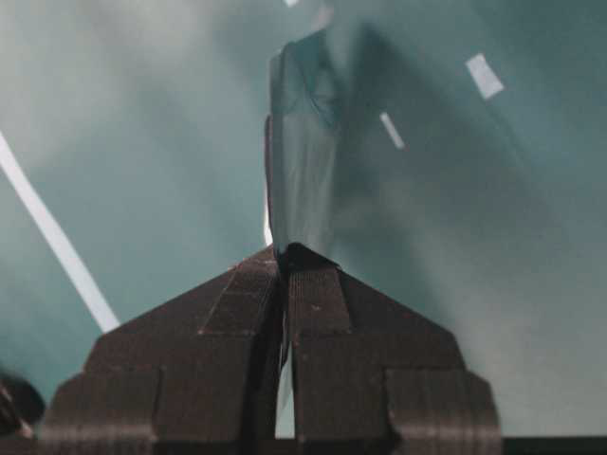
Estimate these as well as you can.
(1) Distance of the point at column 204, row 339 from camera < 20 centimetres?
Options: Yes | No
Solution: Yes
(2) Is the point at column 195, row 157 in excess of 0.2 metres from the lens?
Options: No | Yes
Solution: Yes
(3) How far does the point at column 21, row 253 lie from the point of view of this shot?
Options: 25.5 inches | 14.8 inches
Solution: 14.8 inches
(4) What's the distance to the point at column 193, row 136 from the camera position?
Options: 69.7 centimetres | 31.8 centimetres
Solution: 31.8 centimetres
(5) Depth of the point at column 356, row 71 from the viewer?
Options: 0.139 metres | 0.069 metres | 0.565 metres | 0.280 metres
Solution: 0.280 metres
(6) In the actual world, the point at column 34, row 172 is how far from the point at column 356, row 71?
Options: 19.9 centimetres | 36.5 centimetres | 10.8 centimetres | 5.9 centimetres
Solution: 19.9 centimetres
